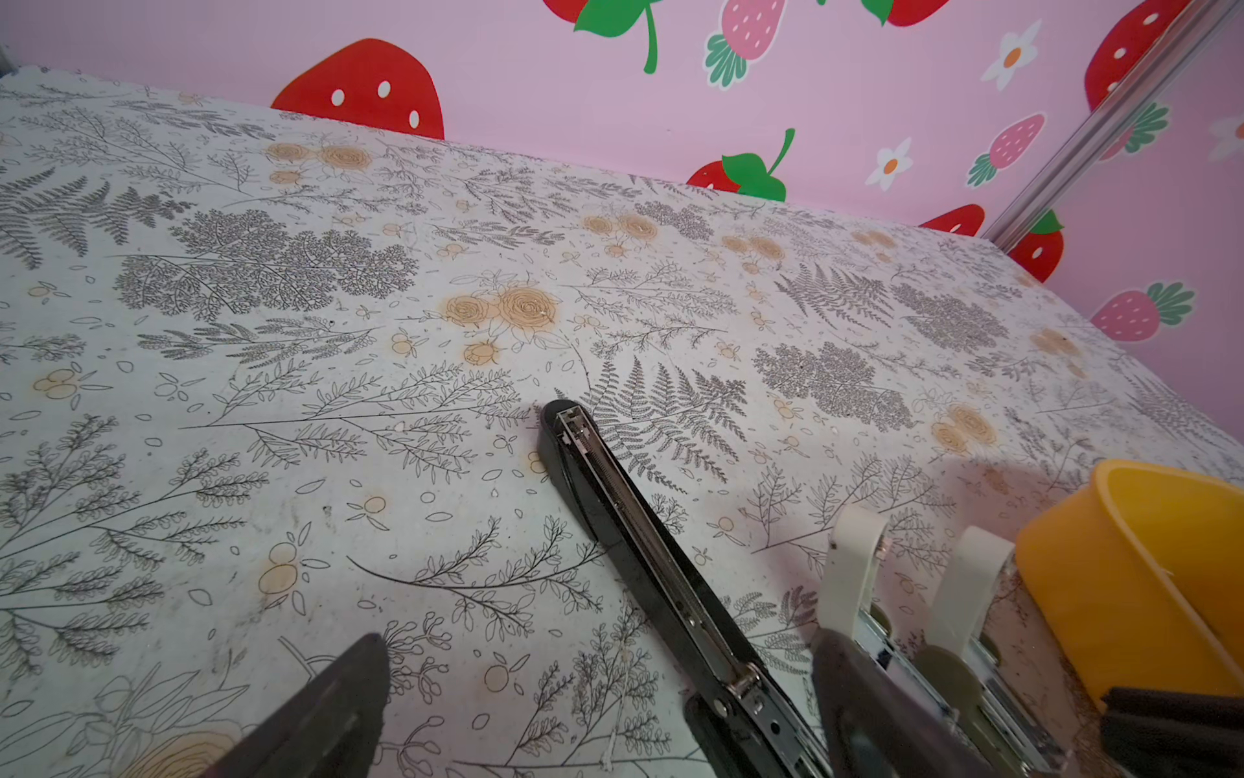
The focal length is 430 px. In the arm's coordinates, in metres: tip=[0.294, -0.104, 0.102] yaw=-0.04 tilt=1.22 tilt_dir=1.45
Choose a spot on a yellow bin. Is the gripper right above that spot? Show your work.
Yellow bin: at (1116, 571)
Where the gripper would land: (544, 735)
Offset right in the picture: about 0.270 m
Offset up in the picture: about 0.062 m
Picture right, in the arm's axes = (cos(yaw), sin(yaw)) = (cos(-0.04), sin(-0.04)) = (0.999, -0.040)
Picture up, in the arm's axes = (-sin(yaw), cos(yaw)) = (0.040, 0.999)
Move = offset right * picture right + offset up * picture up = 0.270 * (0.999, -0.040) + 0.062 * (0.040, 0.999) = (0.272, 0.051) m
New position = tip + move = (0.294, -0.104) + (0.272, 0.051) = (0.566, -0.053) m
Length of the move = sqrt(0.272^2 + 0.051^2) = 0.277 m
Lined up (within 0.02 m)? 0.277 >= 0.02, so no
